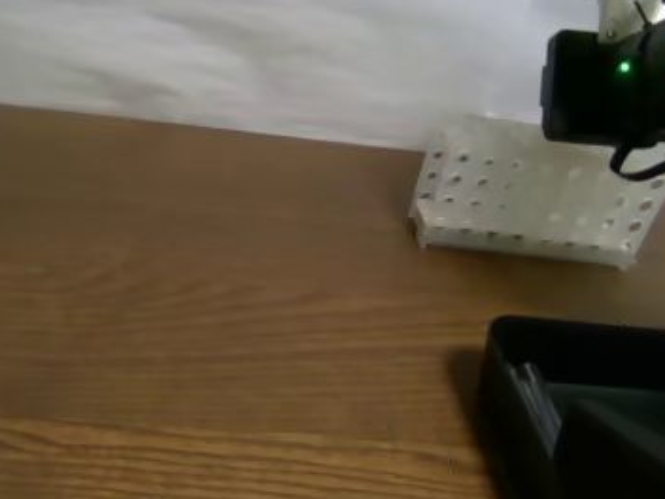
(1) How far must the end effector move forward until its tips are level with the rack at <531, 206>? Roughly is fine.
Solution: To be level with the rack at <531, 206>, the gripper must still advance 36cm.
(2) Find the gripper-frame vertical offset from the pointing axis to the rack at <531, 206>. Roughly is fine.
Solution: The gripper's vertical error to the rack at <531, 206>, expressed in its own frame, is 13cm down.
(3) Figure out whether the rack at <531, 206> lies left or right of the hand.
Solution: The lateral correction needed for the rack at <531, 206> is to the right.
